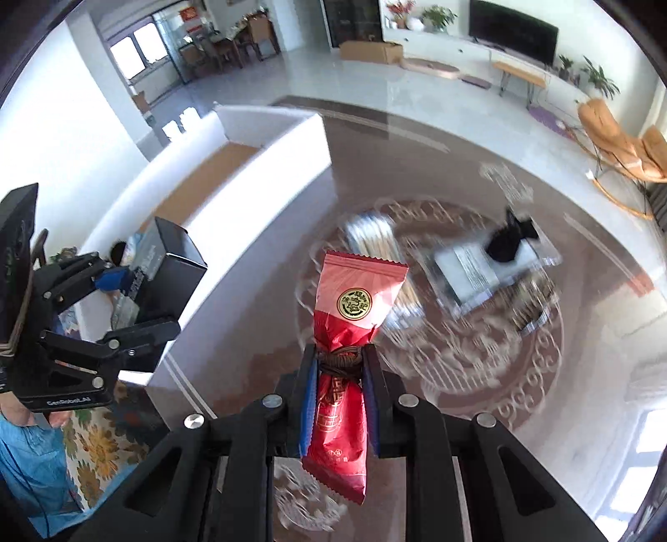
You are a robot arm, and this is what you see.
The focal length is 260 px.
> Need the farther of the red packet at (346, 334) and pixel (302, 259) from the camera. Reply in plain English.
Pixel (302, 259) is farther.
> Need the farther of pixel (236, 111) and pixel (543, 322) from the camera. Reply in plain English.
Pixel (236, 111) is farther.
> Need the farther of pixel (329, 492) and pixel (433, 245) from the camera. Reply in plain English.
Pixel (433, 245) is farther.
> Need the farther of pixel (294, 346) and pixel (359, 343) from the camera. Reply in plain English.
Pixel (294, 346) is farther.
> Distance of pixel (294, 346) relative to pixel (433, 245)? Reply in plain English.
About 8.7 inches.
